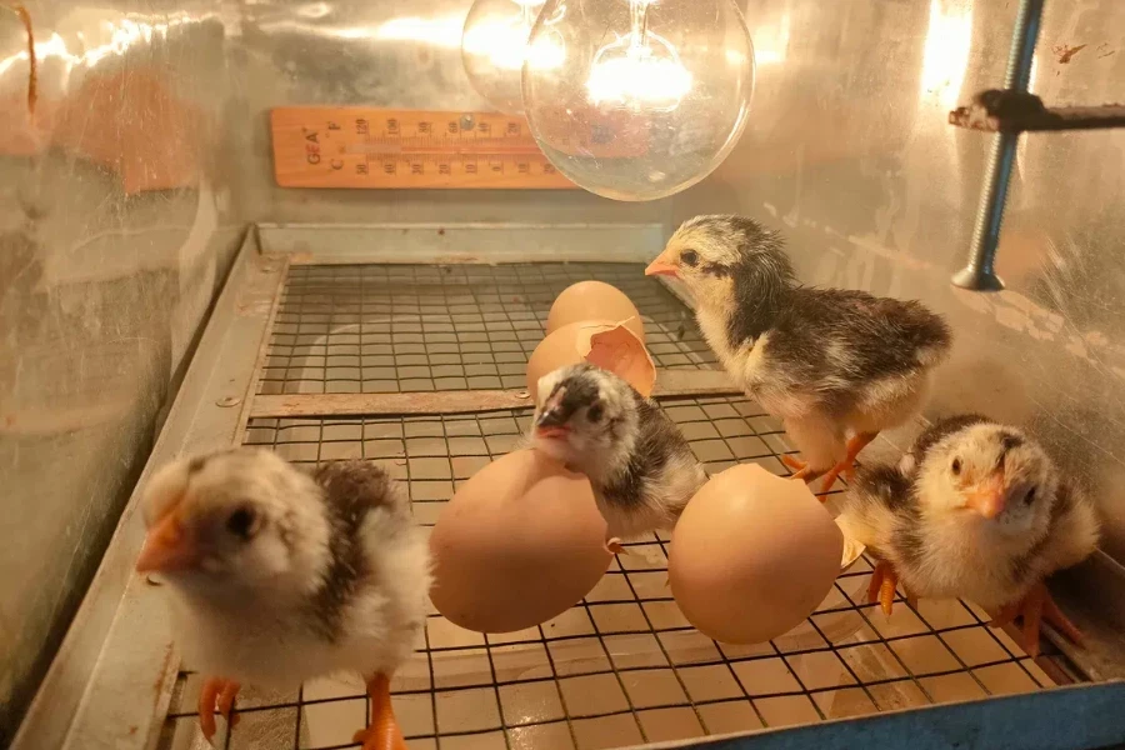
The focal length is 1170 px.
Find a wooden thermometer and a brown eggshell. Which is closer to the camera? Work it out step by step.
Wooden thermometer: at (405, 149), depth ≈ 58.3 cm
Brown eggshell: at (516, 545), depth ≈ 29.8 cm
Depths: 29.8 < 58.3
Closer: brown eggshell
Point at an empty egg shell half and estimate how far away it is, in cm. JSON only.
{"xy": [753, 555], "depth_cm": 30.3}
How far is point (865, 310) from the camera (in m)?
0.38
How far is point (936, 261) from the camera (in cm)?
40.5
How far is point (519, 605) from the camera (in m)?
0.30
